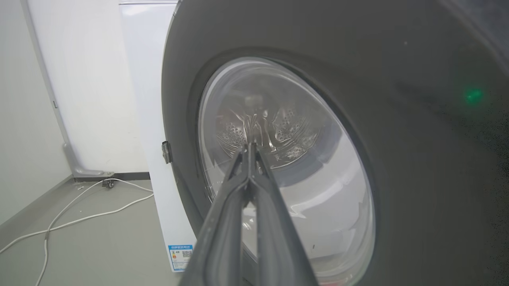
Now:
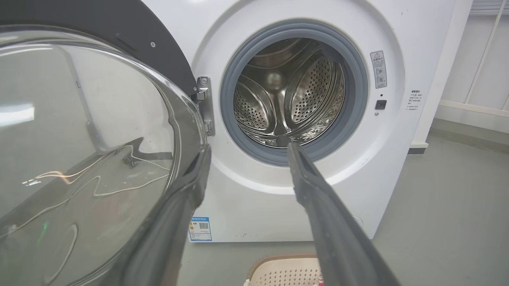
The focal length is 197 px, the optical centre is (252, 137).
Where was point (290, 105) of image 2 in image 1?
[274, 124]
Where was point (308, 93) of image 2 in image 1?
[290, 113]
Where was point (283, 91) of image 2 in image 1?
[265, 111]
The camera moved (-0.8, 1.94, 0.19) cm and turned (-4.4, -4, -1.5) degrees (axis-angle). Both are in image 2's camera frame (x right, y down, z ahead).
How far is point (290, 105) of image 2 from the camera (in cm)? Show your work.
Same point in image 1: (274, 124)
Lens distortion: small
Without the rotation = (274, 124) rotated by (4.4, 4, 1.5) degrees = (289, 109)
Disparity in y = 109 - 105 = 4 px, too small to triangulate
Depth: about 85.4 cm
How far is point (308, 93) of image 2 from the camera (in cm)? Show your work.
Same point in image 1: (290, 113)
Lens distortion: small
Without the rotation = (290, 113) rotated by (4.4, 4, 1.5) degrees = (306, 98)
Disparity in y = 98 - 93 = 5 px, too small to triangulate
Depth: about 83.0 cm
